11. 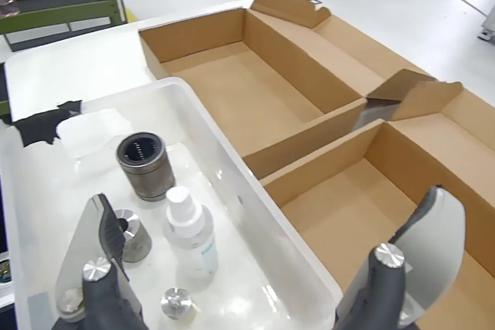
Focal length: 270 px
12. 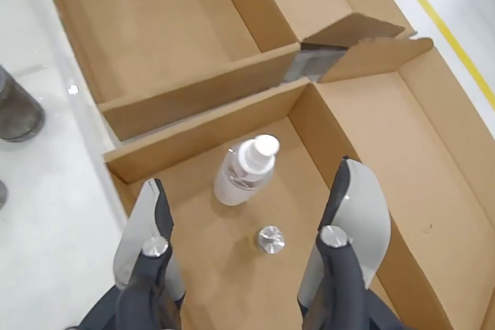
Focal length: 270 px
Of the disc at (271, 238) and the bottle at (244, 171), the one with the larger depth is the disc.
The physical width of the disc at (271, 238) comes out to three centimetres.
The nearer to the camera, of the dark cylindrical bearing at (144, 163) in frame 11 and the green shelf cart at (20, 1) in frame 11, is the dark cylindrical bearing.
